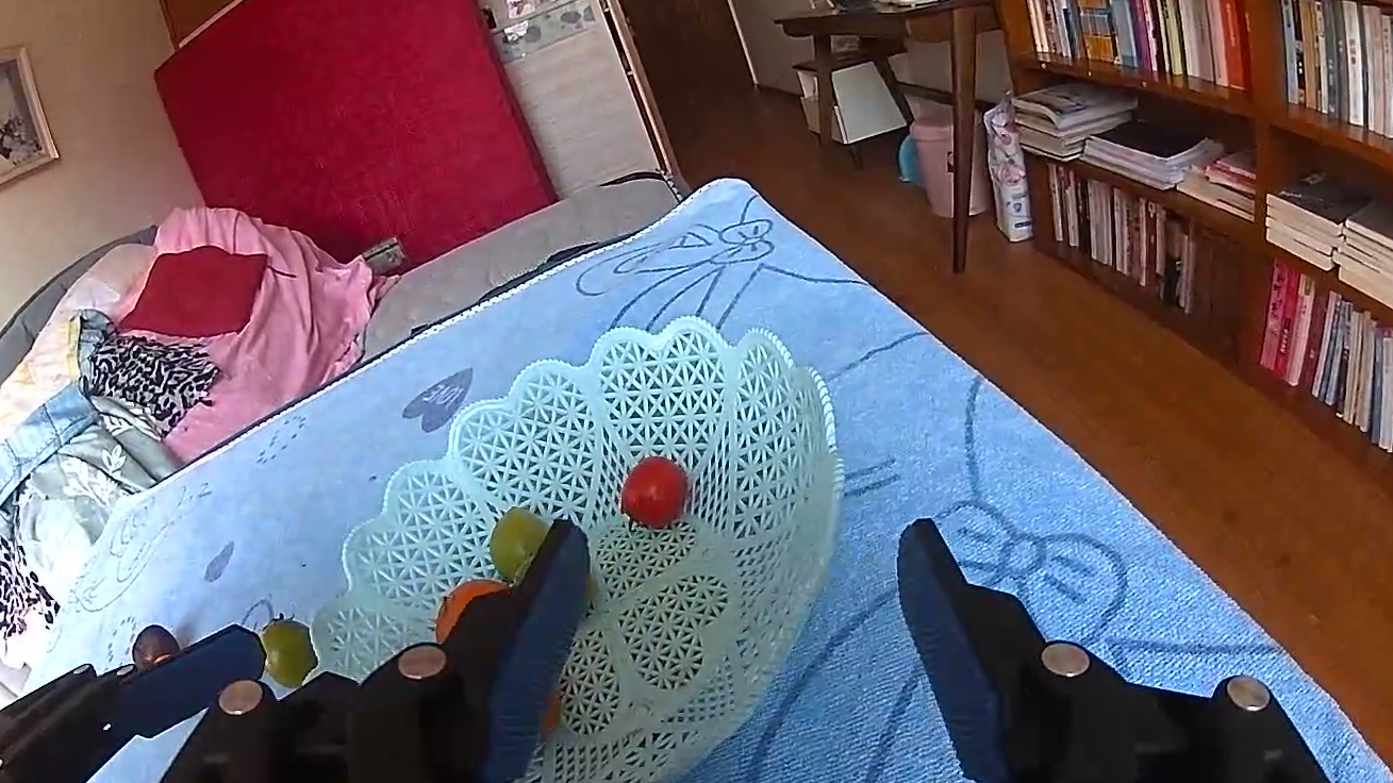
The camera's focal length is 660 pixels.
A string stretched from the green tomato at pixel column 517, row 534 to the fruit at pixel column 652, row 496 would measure 60 millimetres.
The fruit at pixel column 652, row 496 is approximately 26 millimetres in width.
